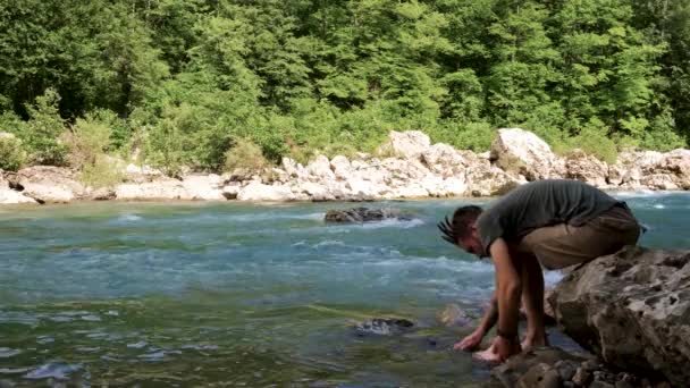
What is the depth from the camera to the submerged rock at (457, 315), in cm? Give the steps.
Opposite edges: (439, 317), (472, 317)
Actual size parallel to the image plane ≈ 29.4 cm
Size in pixels = 472 - 439 = 33 px
Focal length ≈ 650 px
Distance from the camera = focal length · actual size / size in pixels = 650 · 29.4 / 33 = 579.1 cm
